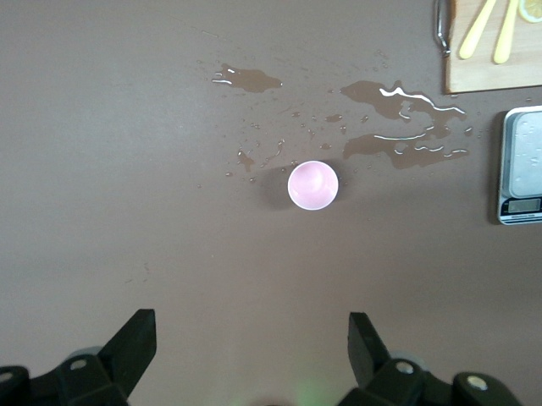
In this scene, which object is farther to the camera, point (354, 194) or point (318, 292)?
point (318, 292)

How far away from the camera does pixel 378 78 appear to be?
1.800ft

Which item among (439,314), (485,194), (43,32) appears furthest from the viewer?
(439,314)

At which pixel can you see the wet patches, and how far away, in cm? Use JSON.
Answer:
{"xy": [400, 115], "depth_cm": 56.3}

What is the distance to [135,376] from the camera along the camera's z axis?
0.432 ft

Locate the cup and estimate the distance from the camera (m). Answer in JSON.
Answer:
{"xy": [312, 185], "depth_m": 0.580}

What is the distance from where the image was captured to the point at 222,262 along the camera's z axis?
2.031 feet

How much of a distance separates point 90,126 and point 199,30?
24.6cm

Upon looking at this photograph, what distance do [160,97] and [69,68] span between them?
154 mm

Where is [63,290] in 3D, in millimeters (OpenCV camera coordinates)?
(-404, 162, 627)

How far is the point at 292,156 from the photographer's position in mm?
576

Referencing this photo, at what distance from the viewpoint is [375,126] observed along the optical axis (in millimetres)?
567

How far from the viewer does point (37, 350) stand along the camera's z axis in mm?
654

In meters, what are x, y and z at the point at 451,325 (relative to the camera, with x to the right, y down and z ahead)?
(0.358, 0.239, 0.654)

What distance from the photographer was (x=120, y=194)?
0.587m

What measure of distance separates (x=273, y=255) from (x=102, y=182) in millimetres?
336

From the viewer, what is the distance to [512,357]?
0.671 metres

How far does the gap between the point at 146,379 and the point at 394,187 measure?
62.6 cm

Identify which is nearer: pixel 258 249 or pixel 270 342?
pixel 258 249
